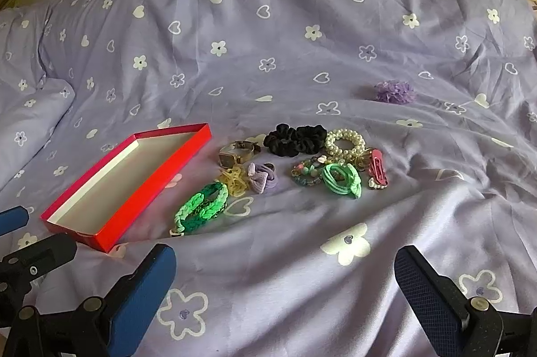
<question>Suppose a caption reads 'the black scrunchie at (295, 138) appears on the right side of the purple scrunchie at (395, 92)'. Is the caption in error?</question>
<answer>yes</answer>
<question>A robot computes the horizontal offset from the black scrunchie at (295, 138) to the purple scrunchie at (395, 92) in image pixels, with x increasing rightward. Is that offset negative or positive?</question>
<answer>positive</answer>
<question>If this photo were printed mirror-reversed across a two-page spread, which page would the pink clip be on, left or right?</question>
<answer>left</answer>
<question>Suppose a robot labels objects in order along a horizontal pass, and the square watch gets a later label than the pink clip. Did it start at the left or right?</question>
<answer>right</answer>
